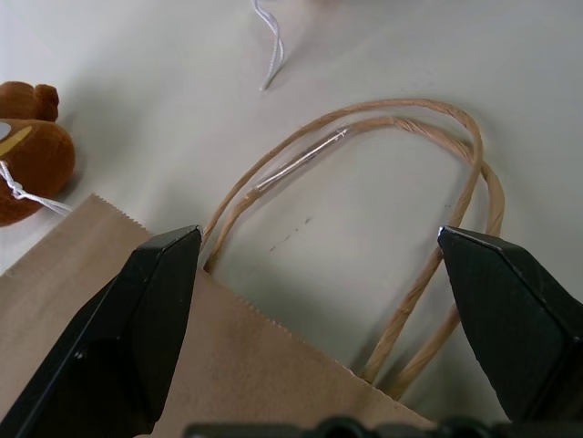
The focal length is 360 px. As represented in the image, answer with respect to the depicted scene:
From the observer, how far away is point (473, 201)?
0.106 meters

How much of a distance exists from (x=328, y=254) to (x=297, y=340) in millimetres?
29

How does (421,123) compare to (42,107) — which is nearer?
(421,123)

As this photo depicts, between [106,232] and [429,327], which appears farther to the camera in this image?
[106,232]

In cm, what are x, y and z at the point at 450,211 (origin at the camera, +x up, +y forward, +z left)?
(0.4, 10.8, -4.8)

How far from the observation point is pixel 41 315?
0.130 meters

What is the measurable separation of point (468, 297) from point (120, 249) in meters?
0.115

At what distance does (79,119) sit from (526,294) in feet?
0.763

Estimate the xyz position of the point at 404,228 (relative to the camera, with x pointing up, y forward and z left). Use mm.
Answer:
(-2, 111, -35)

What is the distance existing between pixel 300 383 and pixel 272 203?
0.209 feet

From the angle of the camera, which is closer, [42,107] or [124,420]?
[124,420]

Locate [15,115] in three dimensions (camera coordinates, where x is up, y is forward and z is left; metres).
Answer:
(0.058, 0.191, 0.147)

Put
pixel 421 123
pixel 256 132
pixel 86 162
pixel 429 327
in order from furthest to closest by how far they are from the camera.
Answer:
pixel 86 162
pixel 256 132
pixel 421 123
pixel 429 327

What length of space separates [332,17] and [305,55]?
0.071 ft

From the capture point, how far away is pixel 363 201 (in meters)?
0.121

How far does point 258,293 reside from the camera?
0.396 feet

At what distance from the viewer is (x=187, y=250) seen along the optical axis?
0.093 meters

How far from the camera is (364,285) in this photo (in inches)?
4.25

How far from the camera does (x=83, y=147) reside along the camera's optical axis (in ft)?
0.653

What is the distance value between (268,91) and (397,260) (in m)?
0.095

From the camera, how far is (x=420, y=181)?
115 mm

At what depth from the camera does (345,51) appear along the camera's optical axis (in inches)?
5.80

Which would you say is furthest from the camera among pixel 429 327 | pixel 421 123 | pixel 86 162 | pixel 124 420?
pixel 86 162
